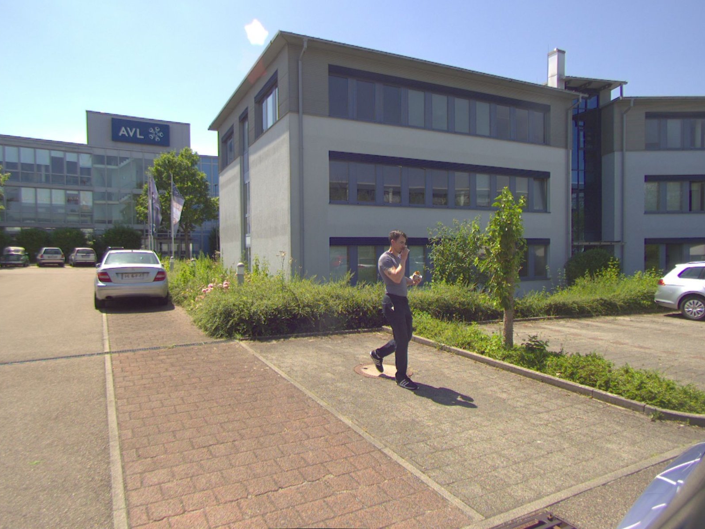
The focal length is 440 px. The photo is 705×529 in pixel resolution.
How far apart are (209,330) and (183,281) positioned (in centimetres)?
406

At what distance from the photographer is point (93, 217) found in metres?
42.0

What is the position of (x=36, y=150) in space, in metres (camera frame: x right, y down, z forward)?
(-29.87, -10.40, 39.09)

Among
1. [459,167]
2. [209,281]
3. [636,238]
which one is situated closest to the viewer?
[209,281]

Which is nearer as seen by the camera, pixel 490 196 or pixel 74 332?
pixel 74 332

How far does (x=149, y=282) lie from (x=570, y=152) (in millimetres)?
21114

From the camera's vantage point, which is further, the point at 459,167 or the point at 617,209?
the point at 617,209

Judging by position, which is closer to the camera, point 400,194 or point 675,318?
point 675,318

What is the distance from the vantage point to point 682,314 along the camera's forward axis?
12.2 meters

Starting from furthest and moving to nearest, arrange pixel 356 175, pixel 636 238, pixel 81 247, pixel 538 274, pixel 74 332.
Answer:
1. pixel 81 247
2. pixel 636 238
3. pixel 538 274
4. pixel 356 175
5. pixel 74 332

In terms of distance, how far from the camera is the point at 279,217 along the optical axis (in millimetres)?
17175

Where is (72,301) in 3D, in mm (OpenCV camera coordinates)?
(-7785, 999, 11601)

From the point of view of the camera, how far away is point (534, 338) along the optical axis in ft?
26.7

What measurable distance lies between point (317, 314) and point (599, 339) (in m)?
5.19

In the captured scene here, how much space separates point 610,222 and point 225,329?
23775mm

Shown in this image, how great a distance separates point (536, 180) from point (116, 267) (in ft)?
63.5

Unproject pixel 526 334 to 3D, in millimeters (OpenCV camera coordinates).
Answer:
(3222, 1259, 8457)

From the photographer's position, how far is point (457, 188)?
19793 millimetres

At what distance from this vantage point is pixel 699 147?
24185mm

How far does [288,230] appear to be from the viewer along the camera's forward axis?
639 inches

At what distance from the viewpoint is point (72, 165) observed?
4549 centimetres

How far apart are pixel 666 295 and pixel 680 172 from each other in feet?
51.3

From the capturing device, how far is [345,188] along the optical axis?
56.8 feet
